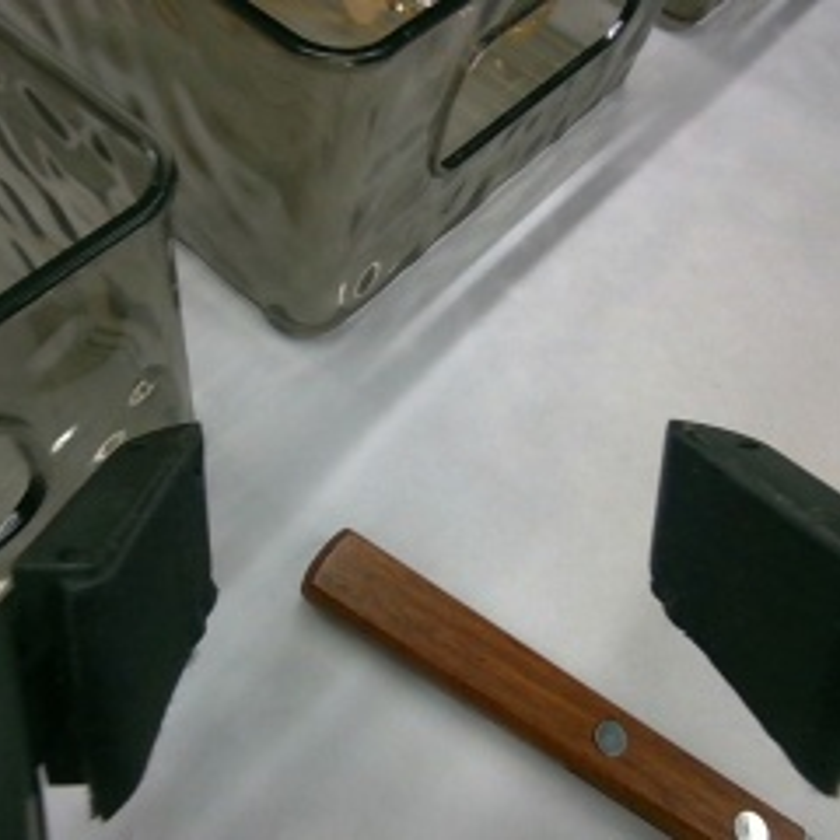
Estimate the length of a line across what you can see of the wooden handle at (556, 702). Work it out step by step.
True size ~ 1.5 cm
Opposite edges: (529, 744), (573, 677)
Size in the image = sqrt((573 - 529)**2 + (744 - 677)**2) = 80 px
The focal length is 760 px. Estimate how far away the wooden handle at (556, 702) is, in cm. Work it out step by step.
Depth = focal length * true size / size in the image = 760 * 1.5 / 80 = 14.2 cm
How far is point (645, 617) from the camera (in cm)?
15.7
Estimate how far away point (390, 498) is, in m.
0.163
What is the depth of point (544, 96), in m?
0.183
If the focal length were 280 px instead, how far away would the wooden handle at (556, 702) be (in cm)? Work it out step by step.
Depth = focal length * true size / size in the image = 280 * 1.5 / 80 = 5.2 cm
